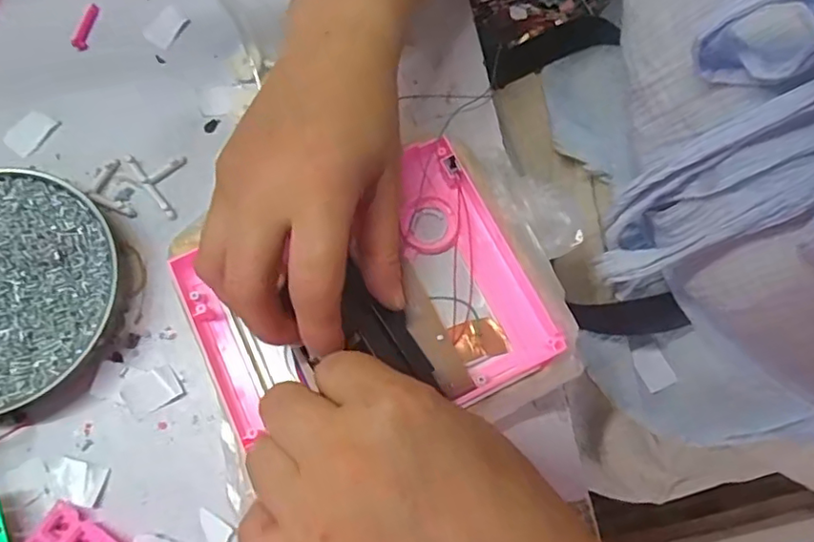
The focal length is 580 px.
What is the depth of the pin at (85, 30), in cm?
38.0
